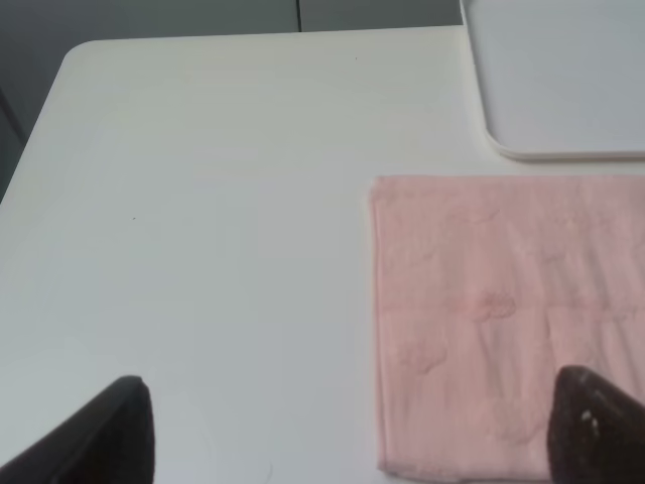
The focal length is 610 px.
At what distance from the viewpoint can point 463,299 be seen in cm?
43.0

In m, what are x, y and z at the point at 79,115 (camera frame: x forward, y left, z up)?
(0.581, 0.228, 0.116)

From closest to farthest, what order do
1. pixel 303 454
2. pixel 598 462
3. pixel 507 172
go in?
pixel 598 462 < pixel 303 454 < pixel 507 172

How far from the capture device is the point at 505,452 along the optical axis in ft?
1.185

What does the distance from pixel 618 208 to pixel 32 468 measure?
0.486 m

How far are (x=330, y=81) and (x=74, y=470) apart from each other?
1.832 ft

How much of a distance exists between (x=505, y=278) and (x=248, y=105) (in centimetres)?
29.1

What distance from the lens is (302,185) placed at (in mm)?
513

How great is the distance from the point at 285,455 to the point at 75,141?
35.1 centimetres

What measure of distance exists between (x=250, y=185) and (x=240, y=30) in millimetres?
322

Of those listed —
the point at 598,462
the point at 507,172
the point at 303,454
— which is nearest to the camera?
the point at 598,462

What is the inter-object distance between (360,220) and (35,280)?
0.248m

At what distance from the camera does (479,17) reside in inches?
26.02

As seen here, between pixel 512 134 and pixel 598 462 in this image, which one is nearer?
pixel 598 462

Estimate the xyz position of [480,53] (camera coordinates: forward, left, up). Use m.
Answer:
(0.618, -0.158, 0.185)

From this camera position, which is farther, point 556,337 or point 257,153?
point 257,153

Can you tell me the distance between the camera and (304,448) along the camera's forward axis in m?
0.370

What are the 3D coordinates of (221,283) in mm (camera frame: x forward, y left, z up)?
(450, 74, -33)

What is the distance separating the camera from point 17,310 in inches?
17.38

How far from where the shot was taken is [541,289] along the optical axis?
0.433 m

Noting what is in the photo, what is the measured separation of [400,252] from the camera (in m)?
0.461

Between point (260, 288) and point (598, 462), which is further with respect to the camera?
point (260, 288)

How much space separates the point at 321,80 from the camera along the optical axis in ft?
1.984
